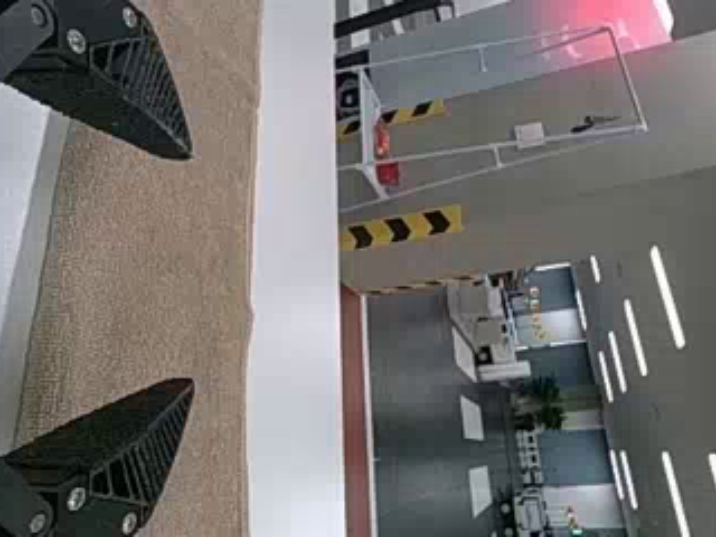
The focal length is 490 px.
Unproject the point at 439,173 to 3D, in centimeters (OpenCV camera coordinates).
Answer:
(39.1, -45.5, 230.5)

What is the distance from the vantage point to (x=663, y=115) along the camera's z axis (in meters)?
2.00

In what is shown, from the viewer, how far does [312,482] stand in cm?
44.1

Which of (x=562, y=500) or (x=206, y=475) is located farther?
(x=562, y=500)

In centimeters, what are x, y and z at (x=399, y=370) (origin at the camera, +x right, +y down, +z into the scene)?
(33.0, 80.4, 383.5)

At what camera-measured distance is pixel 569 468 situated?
1292.1 cm

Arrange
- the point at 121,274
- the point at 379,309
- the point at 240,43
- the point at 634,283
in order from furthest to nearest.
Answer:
the point at 634,283 > the point at 379,309 > the point at 240,43 > the point at 121,274

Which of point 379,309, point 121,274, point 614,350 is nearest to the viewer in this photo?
point 121,274

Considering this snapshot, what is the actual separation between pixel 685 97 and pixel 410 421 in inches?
114.69

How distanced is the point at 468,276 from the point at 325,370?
244.9 centimetres

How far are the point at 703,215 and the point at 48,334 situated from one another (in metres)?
2.72

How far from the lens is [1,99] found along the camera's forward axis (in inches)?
8.97

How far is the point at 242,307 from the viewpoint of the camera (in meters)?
0.36

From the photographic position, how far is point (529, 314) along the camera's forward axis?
44.601ft

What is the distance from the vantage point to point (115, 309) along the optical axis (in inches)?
10.05

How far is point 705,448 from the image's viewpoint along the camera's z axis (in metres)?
5.27

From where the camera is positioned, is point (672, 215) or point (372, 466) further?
point (372, 466)

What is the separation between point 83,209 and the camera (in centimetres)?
24.6

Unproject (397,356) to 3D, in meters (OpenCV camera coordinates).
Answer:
(0.314, 0.701, 3.856)

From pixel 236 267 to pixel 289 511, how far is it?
0.671 feet

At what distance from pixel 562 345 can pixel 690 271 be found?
951.6 cm

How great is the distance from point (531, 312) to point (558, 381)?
2.12 metres

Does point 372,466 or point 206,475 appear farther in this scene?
point 372,466
